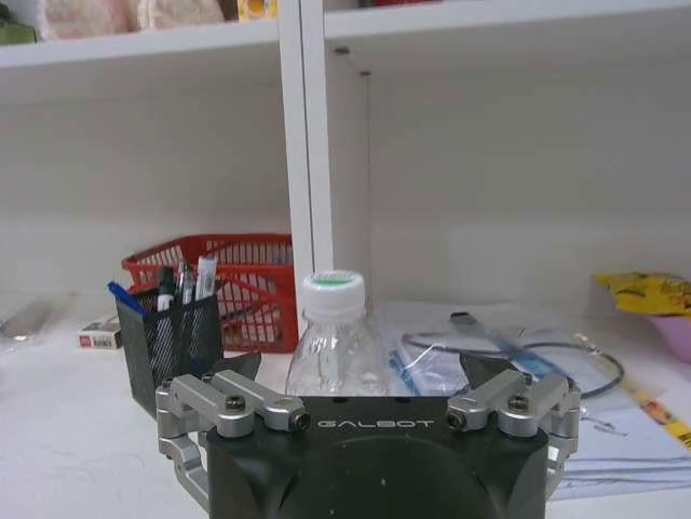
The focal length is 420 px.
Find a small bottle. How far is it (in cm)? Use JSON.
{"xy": [337, 359], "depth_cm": 21.1}
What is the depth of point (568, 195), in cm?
55.1
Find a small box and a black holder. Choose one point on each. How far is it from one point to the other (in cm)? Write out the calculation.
Small box: at (102, 334), depth: about 54.0 cm
Black holder: at (171, 343), depth: about 38.0 cm
Gap in the image plane: about 15.6 cm
Depth gap = 54.0 - 38.0 = 16.0 cm
Total distance = sqrt(gap in the image plane^2 + depth gap^2) = sqrt(15.6^2 + 16.0^2) = 22.3 cm
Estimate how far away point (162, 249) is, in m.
0.600
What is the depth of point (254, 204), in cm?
63.8
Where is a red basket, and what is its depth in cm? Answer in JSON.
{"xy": [257, 310], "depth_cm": 49.4}
